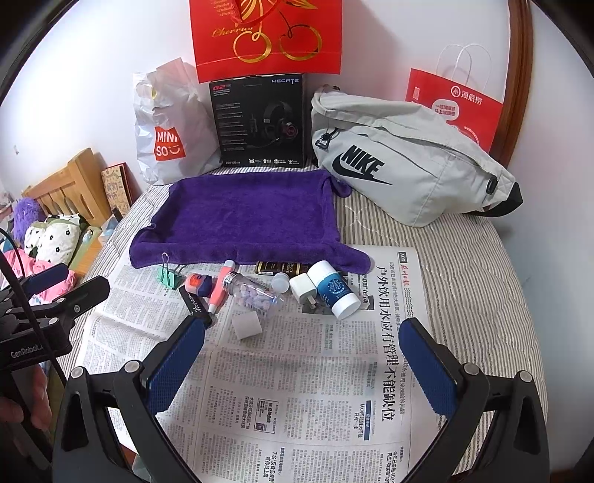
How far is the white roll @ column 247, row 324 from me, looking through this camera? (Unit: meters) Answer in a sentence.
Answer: The camera sees the white roll @ column 247, row 324 at a depth of 0.25 m.
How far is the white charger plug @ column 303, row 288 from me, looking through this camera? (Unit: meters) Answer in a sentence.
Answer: The camera sees the white charger plug @ column 303, row 288 at a depth of 0.29 m.
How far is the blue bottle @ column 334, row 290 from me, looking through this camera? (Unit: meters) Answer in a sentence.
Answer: The camera sees the blue bottle @ column 334, row 290 at a depth of 0.27 m.
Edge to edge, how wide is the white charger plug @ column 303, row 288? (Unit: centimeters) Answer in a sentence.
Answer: Side to side, the width of the white charger plug @ column 303, row 288 is about 3 cm.
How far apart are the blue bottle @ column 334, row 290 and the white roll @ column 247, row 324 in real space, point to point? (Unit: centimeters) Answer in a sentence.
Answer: The distance from the blue bottle @ column 334, row 290 to the white roll @ column 247, row 324 is 11 cm.
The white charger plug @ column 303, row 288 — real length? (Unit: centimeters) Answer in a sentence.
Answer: The actual length of the white charger plug @ column 303, row 288 is close to 5 cm.
